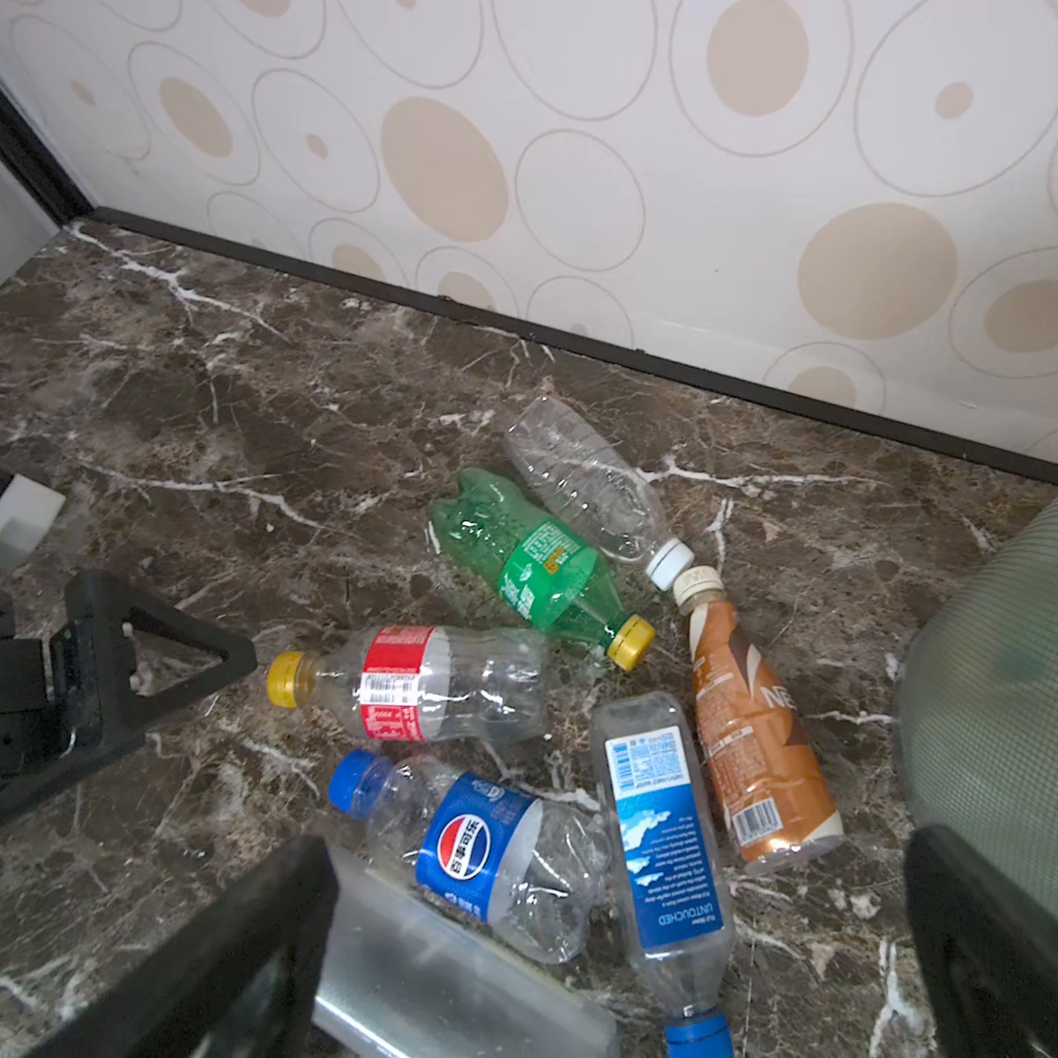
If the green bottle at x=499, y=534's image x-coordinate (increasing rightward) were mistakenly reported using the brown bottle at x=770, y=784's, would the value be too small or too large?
too large
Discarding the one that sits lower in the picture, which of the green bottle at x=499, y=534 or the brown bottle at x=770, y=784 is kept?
the green bottle
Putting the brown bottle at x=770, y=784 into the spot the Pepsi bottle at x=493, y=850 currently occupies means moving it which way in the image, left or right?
left
